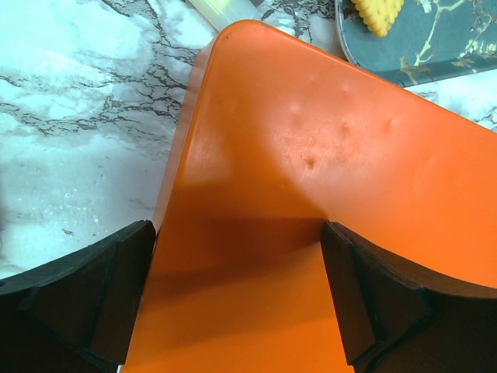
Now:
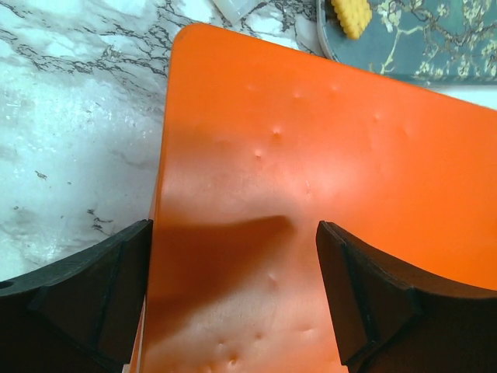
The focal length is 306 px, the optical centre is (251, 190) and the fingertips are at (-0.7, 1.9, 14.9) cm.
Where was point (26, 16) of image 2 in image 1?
[23, 84]
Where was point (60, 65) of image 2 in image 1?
[64, 127]
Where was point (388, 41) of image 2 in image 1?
[425, 24]
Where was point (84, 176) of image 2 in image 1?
[107, 226]
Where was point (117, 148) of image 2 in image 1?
[133, 196]
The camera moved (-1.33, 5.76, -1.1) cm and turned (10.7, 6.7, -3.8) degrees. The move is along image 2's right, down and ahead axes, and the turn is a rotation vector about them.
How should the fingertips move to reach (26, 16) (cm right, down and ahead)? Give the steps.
Same point in image 1: (23, 84)
Lens distortion: small
Without the rotation = (23, 84) rotated by (-10.7, -6.7, 3.8) degrees = (-17, 121)
Disparity in y = 121 − 16 = 105 px
Pixels from centre = 121 − 190 = -69 px
Depth = (focal length × move down − pixels from centre × move ahead) ÷ disparity = (306 × 5.76 − (-69) × (-1.1)) ÷ 105 = (1762.56 − 75.9) ÷ 105 = 1686.66 ÷ 105 = 16.1 cm
Right of the camera ≈ -12.0 cm
Down from the camera ≈ -9.3 cm
From the fingertips = (right, down, depth) − fingertips = (-12.0, -9.3, 16.1) − (-0.7, 1.9, 14.9) = (-11.3, -11.2, 1.2) cm
Would closing now pinch that exact spot? no
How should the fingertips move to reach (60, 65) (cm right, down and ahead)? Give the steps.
Same point in image 1: (64, 127)
Lens distortion: small
Without the rotation = (64, 127) rotated by (-10.7, -6.7, 3.8) degrees = (20, 168)
Disparity in y = 168 − 65 = 103 px
Pixels from centre = 168 − 190 = -22 px
Depth = (focal length × move down − pixels from centre × move ahead) ÷ disparity = (306 × 5.76 − (-22) × (-1.1)) ÷ 103 = (1762.56 − 24.2) ÷ 103 = 1738.36 ÷ 103 = 16.9 cm
Right of the camera ≈ -10.7 cm
Down from the camera ≈ -7.0 cm
From the fingertips = (right, down, depth) − fingertips = (-10.7, -7.0, 16.9) − (-0.7, 1.9, 14.9) = (-10.0, -8.9, 2.0) cm
Would closing now pinch that exact spot? no
